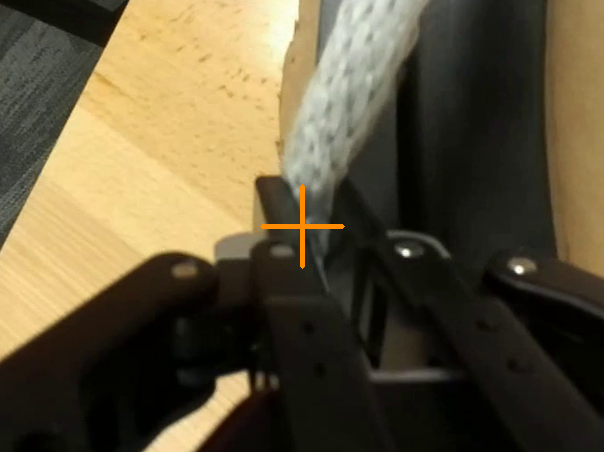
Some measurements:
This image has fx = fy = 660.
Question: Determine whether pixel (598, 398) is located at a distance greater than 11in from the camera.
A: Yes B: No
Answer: B

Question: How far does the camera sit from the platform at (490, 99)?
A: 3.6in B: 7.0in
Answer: B

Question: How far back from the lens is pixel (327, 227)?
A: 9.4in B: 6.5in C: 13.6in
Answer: B

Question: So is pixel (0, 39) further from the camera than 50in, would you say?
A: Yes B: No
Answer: A

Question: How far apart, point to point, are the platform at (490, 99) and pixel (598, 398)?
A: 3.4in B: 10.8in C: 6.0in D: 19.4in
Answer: A

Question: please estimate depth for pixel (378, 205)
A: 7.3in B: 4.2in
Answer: A

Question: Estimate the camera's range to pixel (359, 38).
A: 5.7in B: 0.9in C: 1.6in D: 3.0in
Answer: A

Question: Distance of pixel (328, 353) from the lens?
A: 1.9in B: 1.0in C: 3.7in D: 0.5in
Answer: C

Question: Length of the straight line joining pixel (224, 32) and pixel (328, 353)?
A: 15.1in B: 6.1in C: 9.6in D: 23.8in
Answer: C

